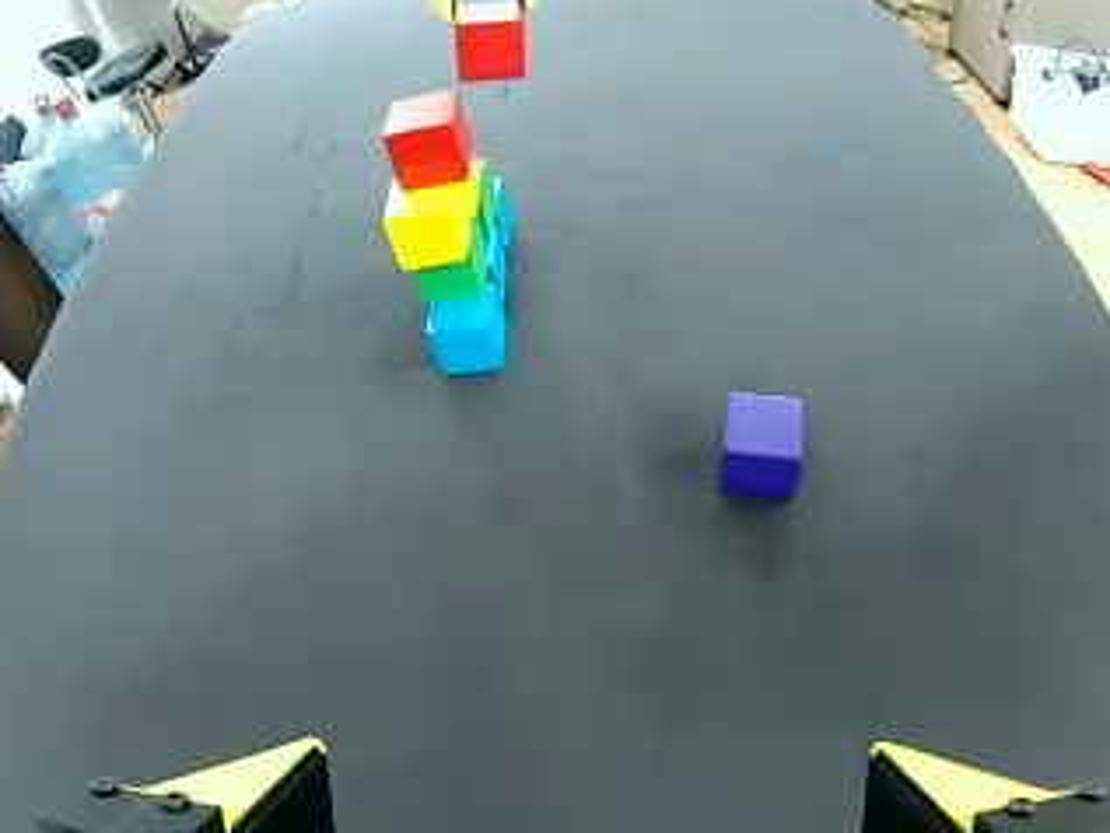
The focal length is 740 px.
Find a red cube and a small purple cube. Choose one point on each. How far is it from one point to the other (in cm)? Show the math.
Red cube: at (425, 134), depth ≈ 26.6 cm
Small purple cube: at (765, 425), depth ≈ 28.0 cm
Gap in the image plane ≈ 17.7 cm
Depth gap = 28.0 - 26.6 = 1.4 cm
Total distance = sqrt(gap in the image plane^2 + depth gap^2) = sqrt(17.7^2 + 1.4^2) = 17.8 cm
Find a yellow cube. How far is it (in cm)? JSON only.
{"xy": [432, 222], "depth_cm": 28.3}
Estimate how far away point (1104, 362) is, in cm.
31.4
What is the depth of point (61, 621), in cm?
29.9
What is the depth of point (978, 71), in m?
1.765
